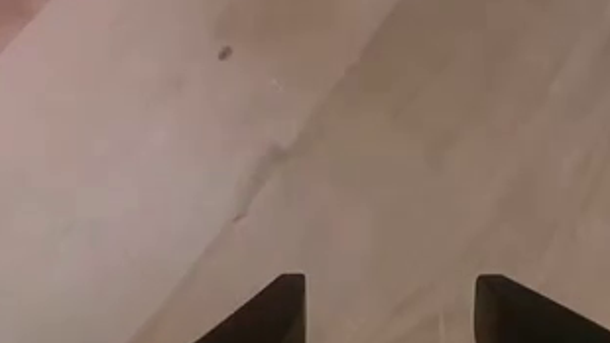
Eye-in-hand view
distance from camera to the spot at pixel column 488, row 229?
9.2 inches.
How far off is the spot at pixel column 187, row 12 from whoever took this picture?
9.1 inches.
Work out how far the spot at pixel column 42, row 69 is from the camera's viewpoint.
8.6 inches.
How far away does the spot at pixel column 83, row 111 sit from the point where this was shot?
8.6 inches.
How far from the camera would you say the spot at pixel column 465, row 168 is?
9.3 inches.
